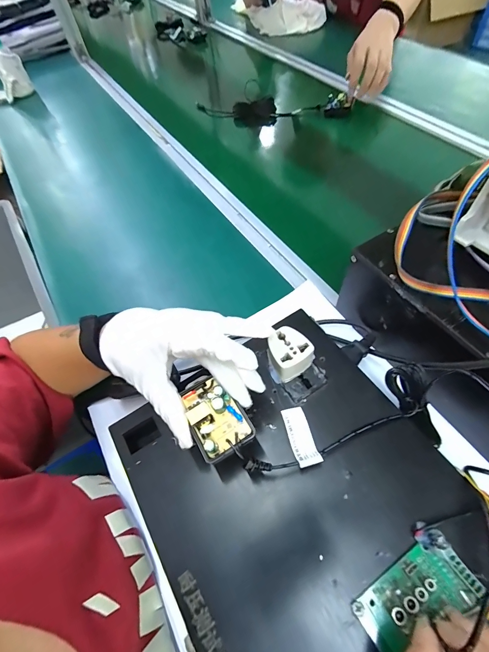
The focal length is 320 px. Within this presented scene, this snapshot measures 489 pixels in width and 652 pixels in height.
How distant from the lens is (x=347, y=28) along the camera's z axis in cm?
98.2

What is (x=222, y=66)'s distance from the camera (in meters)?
1.04

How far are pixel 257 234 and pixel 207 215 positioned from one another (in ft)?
0.34

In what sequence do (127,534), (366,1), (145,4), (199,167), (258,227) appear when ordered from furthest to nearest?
(145,4)
(366,1)
(199,167)
(258,227)
(127,534)

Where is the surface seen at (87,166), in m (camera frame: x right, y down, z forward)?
(-0.332, -0.338, 0.668)

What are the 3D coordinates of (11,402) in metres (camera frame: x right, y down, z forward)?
(-0.201, 0.066, 0.272)

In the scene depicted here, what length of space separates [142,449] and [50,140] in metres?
0.79

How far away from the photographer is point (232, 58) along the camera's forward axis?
1.02m

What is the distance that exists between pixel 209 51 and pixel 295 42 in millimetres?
279

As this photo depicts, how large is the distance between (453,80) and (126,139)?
28.31 inches

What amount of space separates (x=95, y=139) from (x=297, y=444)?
78.0cm

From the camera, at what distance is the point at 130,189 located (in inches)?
24.18

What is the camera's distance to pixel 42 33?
3.232 ft

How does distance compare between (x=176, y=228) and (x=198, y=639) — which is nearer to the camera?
(x=198, y=639)

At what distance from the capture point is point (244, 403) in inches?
9.39

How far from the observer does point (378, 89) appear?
0.62m

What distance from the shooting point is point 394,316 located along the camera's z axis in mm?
326

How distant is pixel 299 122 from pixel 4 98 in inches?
32.25

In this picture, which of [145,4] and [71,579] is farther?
[145,4]

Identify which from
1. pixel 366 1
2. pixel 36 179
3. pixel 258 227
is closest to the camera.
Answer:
pixel 258 227

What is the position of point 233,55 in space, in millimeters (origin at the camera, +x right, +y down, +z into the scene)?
(-36, -871, 1016)

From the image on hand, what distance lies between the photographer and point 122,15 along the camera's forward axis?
130.0cm

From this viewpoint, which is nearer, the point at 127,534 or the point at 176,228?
the point at 127,534
